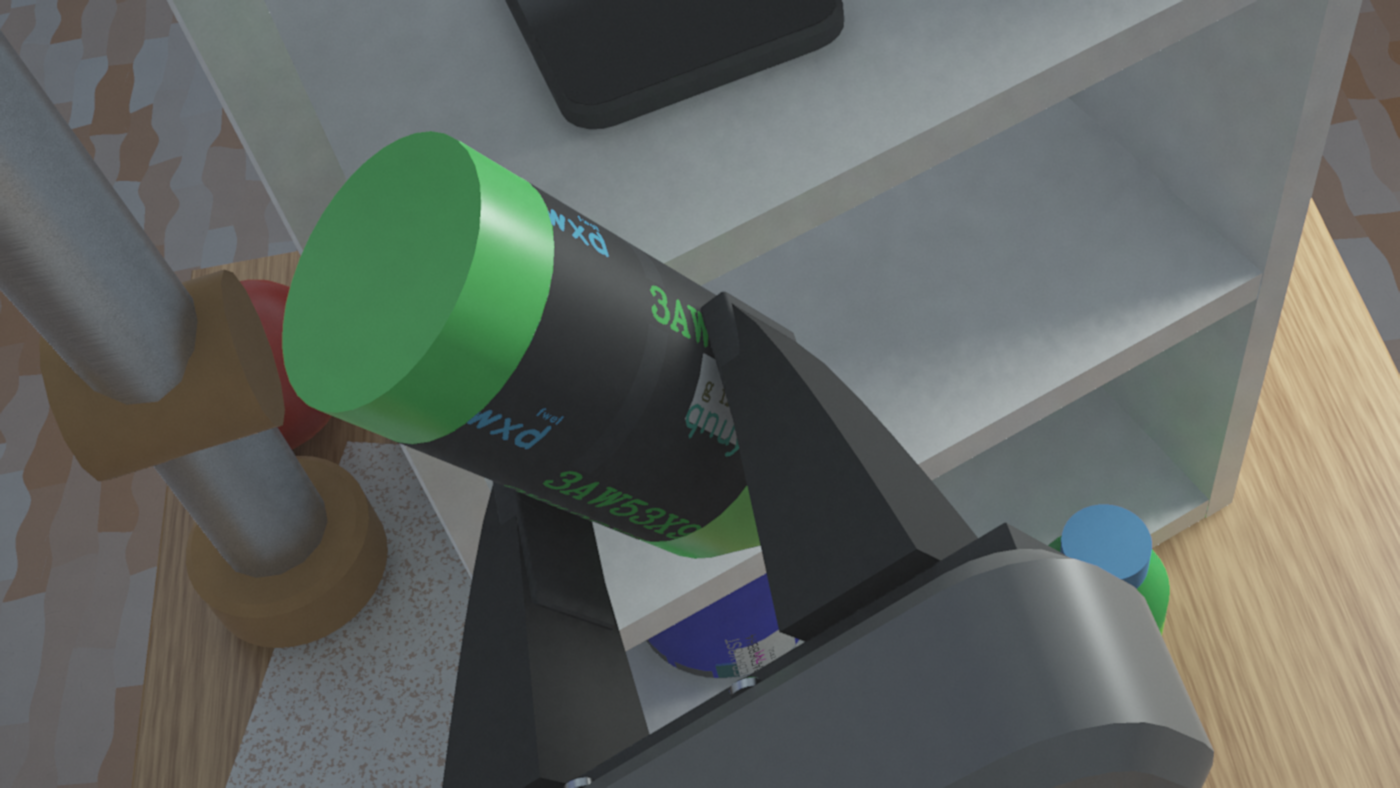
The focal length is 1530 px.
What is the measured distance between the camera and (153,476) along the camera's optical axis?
1.86 metres

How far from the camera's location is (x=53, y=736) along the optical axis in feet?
5.47

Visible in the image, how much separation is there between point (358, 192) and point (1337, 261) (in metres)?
0.57

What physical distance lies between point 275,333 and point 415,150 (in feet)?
1.48

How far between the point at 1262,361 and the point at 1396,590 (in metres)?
0.12

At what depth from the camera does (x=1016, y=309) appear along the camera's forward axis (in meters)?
0.51

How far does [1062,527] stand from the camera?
0.62 m

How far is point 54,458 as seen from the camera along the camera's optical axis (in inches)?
74.84

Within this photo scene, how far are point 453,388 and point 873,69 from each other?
0.20 m

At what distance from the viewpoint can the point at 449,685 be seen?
0.63m

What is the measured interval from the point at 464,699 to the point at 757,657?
33.6 centimetres

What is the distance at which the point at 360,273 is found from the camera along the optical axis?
240 mm

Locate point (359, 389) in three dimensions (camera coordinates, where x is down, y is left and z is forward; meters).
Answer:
(-0.001, 0.051, 0.229)

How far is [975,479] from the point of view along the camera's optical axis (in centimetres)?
64.0

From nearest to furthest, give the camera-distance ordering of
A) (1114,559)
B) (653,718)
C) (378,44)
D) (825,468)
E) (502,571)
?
(825,468)
(502,571)
(378,44)
(1114,559)
(653,718)

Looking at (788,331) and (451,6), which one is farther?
(451,6)

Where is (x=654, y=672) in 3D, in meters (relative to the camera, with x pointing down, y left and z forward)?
(0.111, 0.018, 0.608)

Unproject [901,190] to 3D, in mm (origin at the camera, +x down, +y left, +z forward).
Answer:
(-73, -73, 552)

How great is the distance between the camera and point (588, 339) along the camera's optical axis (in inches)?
9.38

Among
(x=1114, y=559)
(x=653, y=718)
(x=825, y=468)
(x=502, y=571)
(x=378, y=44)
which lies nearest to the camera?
(x=825, y=468)

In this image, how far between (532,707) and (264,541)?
0.40 m

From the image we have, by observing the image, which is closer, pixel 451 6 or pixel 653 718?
pixel 451 6

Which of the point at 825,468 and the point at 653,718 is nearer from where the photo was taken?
the point at 825,468
